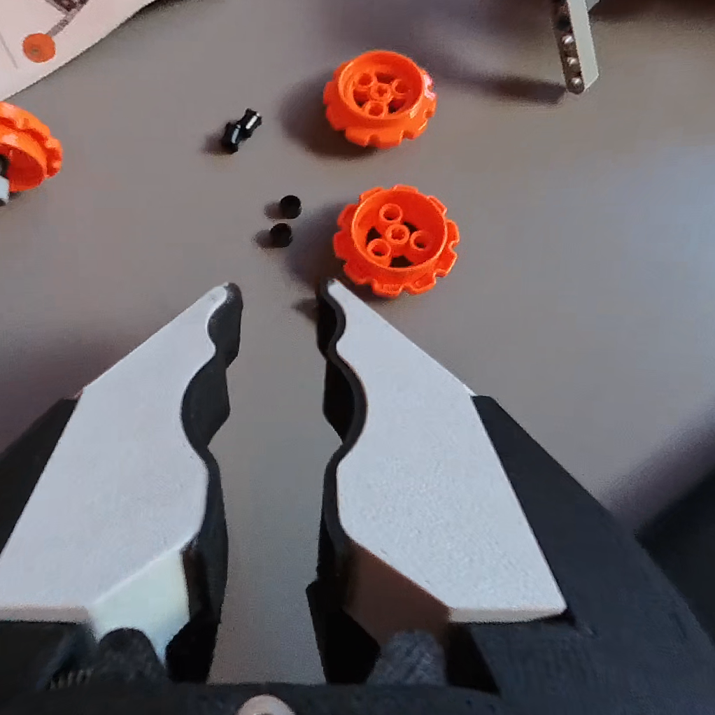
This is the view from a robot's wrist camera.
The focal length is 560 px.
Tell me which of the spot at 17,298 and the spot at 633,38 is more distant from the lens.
The spot at 633,38

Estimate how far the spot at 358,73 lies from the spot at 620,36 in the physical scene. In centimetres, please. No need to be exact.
11 cm

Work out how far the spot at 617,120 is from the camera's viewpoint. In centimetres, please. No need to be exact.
22 cm

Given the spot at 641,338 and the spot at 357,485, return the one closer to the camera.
The spot at 357,485

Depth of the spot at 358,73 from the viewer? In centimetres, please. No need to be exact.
20 cm

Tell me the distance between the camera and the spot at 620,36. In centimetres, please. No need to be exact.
23 cm

